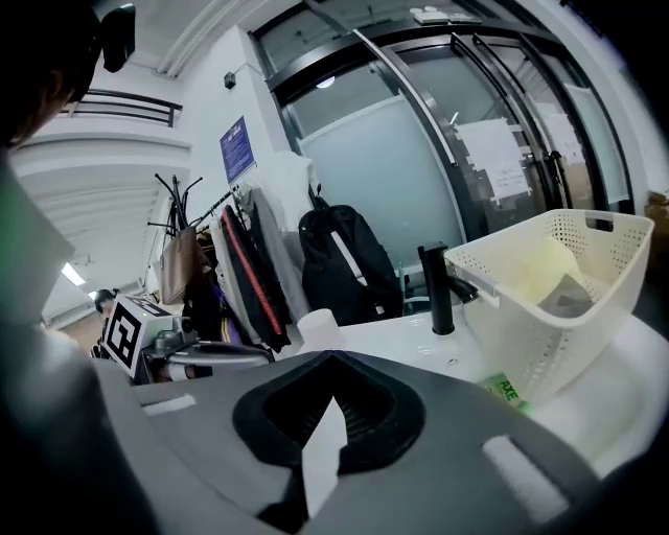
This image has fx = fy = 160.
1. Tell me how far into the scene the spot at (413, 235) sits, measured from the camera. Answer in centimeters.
The spot at (413, 235) sits about 100.6 cm away.
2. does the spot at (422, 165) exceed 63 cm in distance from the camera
yes
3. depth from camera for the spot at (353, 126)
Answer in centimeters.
It's roughly 91.8 cm from the lens.
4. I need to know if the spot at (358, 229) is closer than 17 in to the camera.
no
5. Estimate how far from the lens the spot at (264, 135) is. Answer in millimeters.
Roughly 781 mm.
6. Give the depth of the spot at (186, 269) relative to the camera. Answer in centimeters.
Around 49.8 cm.
